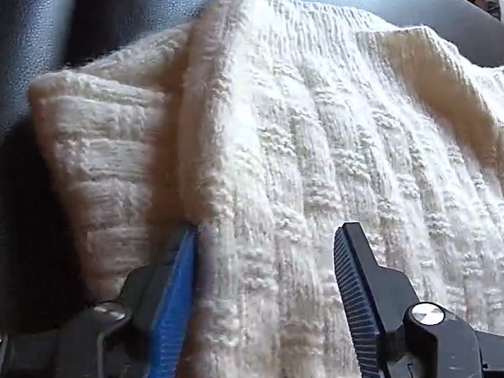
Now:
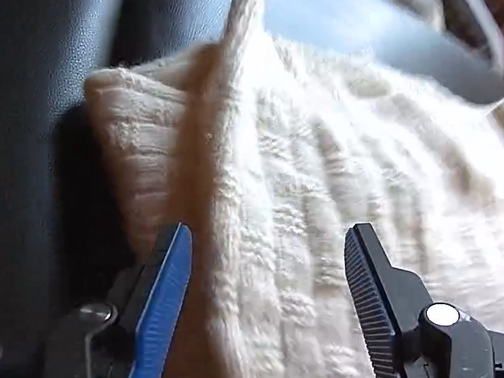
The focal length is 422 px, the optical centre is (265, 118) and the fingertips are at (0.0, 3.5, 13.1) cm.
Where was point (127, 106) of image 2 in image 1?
[74, 119]
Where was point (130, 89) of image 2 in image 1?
[78, 96]
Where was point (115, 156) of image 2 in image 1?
[63, 182]
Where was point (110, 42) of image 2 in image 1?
[67, 33]
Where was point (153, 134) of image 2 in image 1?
[105, 151]
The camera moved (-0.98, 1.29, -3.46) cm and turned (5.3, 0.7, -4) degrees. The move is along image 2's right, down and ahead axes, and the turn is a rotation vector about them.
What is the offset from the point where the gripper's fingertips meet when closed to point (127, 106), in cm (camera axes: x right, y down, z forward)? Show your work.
In image 1: (74, 119)
Lens distortion: too large to triangulate
Depth by eye ≈ 17.5 cm
Right of the camera ≈ -5.9 cm
Down from the camera ≈ -0.5 cm
From the fingertips = (right, down, depth) − fingertips = (-5.9, -0.5, 17.5) − (0.0, 3.5, 13.1) = (-5.9, -4.0, 4.4) cm
Between the fingers? no
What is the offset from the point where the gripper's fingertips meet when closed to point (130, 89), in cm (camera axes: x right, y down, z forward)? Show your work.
In image 1: (78, 96)
Lens distortion: too large to triangulate
Depth by eye ≈ 18.0 cm
Right of the camera ≈ -6.0 cm
Down from the camera ≈ -1.3 cm
From the fingertips = (right, down, depth) − fingertips = (-6.0, -1.3, 18.0) − (0.0, 3.5, 13.1) = (-6.0, -4.8, 4.9) cm
Between the fingers? no
